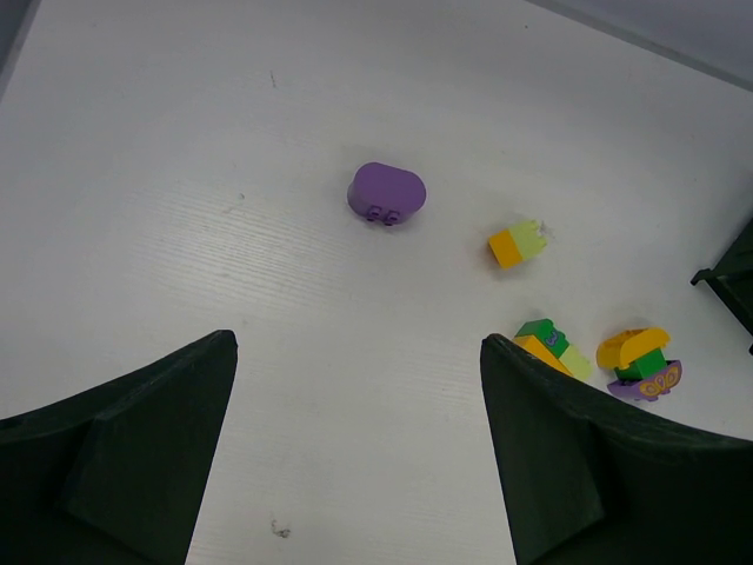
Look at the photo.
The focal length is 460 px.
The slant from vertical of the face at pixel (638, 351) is 87 deg.
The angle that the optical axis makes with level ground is 71 deg.
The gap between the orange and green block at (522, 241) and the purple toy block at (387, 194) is 68 mm.
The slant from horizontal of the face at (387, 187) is 1 deg.
